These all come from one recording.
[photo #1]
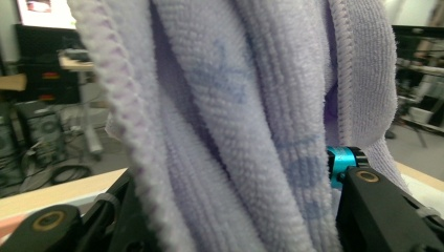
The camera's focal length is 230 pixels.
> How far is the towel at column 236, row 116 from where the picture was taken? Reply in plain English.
5.8 cm or so.
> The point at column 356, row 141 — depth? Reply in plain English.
Approximately 11.2 cm.
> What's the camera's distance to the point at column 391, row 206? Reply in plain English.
I'd say 6.2 cm.
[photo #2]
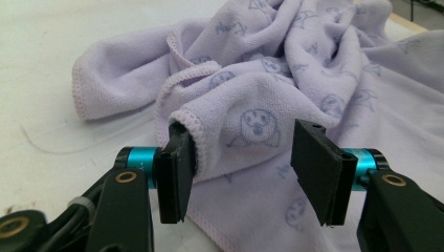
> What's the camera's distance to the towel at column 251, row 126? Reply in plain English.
Roughly 10.5 cm from the viewpoint.
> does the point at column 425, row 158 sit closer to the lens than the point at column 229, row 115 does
No
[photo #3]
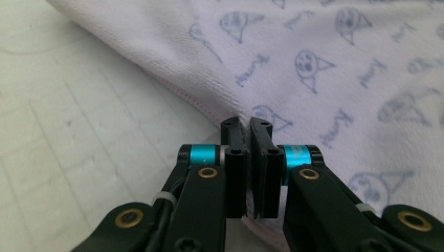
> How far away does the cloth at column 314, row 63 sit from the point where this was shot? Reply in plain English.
It's 14.6 cm away.
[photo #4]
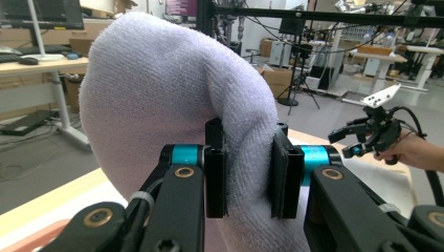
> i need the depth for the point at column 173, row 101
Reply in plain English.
Looks like 9.6 cm.
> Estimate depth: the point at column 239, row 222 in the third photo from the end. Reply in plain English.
It's about 12.8 cm away.
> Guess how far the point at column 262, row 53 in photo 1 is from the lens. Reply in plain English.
I'd estimate 6.1 cm.
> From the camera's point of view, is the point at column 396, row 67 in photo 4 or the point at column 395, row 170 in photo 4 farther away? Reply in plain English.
Farther: the point at column 396, row 67 in photo 4
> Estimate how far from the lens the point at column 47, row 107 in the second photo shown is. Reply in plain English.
15.6 cm, roughly.
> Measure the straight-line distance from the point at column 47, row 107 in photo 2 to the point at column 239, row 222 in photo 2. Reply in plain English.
About 14.9 cm apart.
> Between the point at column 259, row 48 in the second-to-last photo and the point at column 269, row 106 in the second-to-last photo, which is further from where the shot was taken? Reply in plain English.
The point at column 259, row 48 in the second-to-last photo.
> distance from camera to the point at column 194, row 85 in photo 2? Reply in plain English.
It's about 12.0 cm away.
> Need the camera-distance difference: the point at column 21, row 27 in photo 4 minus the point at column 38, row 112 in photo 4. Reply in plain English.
Close to -64.9 cm.
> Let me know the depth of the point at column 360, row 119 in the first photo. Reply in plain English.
It's about 10.7 cm away.
